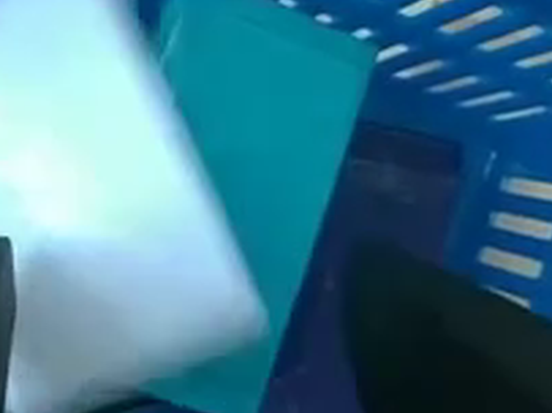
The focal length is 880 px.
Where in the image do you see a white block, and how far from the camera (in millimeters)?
(53, 205), 116 millimeters

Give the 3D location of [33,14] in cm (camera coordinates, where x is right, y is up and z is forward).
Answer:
(-3.3, 2.6, 11.7)

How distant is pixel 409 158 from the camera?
163 mm

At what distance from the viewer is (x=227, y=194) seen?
13.2 cm

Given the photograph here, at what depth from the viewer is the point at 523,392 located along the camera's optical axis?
7.5 centimetres

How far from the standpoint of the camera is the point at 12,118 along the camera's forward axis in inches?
4.55

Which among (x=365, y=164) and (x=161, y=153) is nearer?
(x=161, y=153)

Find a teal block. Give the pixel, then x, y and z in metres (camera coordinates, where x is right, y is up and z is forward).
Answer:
(273, 148), at (-0.001, 0.009, 0.134)

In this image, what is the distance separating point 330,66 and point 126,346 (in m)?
0.052

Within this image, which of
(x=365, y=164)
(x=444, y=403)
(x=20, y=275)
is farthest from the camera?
(x=365, y=164)

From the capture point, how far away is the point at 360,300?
105 millimetres

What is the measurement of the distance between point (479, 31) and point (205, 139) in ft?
0.151

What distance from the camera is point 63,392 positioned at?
118 mm

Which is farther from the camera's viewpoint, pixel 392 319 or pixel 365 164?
pixel 365 164

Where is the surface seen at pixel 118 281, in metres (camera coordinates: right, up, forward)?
(-0.021, -0.010, 0.118)

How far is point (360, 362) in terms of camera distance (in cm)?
10.6

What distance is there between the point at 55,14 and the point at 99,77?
11 mm

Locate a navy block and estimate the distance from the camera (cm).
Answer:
(322,373), 15.8 cm

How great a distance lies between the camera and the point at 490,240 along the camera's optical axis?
0.593ft

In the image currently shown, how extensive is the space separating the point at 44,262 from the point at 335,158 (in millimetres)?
47
